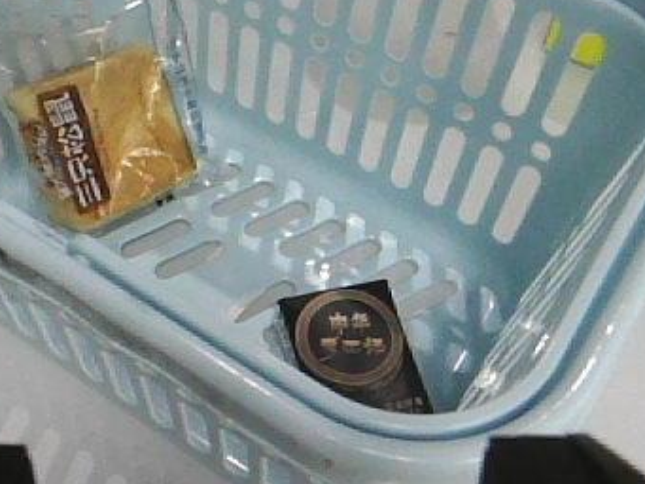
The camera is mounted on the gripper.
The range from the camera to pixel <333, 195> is 49.4 centimeters.
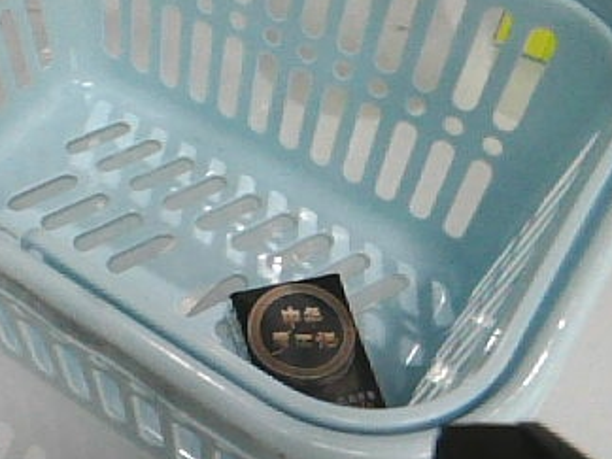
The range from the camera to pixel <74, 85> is 51.2 centimeters.
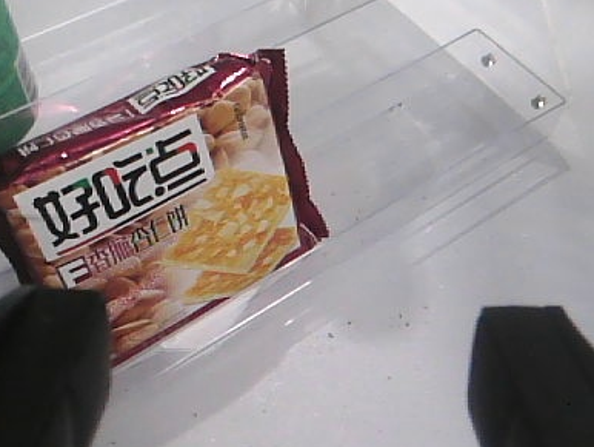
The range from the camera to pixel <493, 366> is 10.2 centimeters.
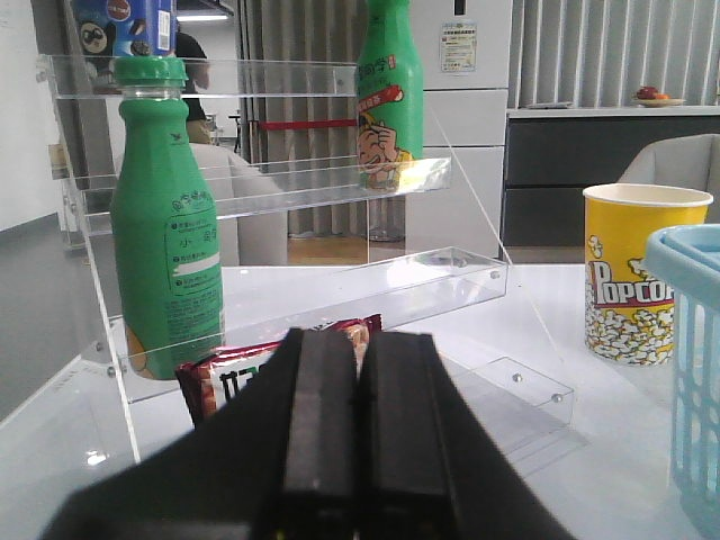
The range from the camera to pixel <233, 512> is 6.1 centimeters.
